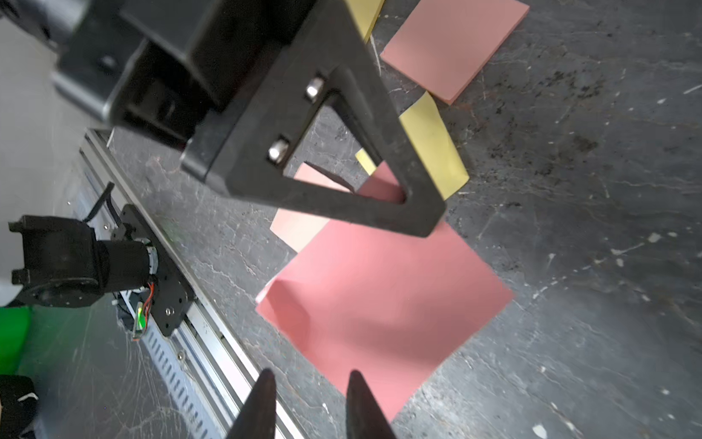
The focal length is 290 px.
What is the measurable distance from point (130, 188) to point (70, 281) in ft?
0.654

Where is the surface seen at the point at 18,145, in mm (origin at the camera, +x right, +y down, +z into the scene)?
(-571, -119, 418)

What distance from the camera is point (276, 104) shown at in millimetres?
84

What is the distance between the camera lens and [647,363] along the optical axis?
19.1 cm

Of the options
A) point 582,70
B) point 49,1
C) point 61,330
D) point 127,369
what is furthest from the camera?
point 61,330

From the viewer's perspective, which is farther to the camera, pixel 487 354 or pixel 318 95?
pixel 487 354

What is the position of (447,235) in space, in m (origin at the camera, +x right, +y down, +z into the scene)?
(0.036, 0.006, 0.118)

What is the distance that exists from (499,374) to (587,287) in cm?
7.7

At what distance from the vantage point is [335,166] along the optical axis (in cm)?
27.7

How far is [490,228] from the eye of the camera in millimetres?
225

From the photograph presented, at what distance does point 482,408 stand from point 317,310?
0.173 metres

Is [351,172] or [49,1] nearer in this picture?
[49,1]

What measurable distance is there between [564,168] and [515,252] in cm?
6.0

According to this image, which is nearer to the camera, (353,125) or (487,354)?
(353,125)

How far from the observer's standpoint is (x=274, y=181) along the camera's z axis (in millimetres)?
89

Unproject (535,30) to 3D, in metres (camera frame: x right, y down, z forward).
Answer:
(0.129, -0.126, 0.224)

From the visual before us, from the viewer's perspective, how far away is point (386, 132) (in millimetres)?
101

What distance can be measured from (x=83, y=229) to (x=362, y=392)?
1.178ft

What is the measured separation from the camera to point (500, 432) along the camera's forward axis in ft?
0.702

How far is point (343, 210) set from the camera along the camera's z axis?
0.101 m

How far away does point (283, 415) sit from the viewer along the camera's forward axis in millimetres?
278

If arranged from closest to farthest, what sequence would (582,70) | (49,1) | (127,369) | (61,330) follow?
(49,1)
(582,70)
(127,369)
(61,330)

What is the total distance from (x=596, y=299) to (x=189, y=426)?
0.409 meters
